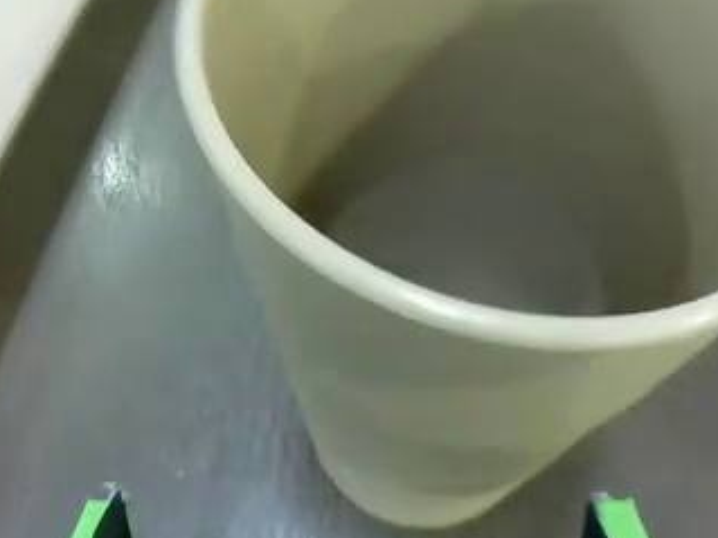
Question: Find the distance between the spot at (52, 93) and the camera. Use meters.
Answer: 0.272

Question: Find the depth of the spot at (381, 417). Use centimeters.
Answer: 11.8

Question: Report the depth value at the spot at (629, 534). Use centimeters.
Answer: 12.0

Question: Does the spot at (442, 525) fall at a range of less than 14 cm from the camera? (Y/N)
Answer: N

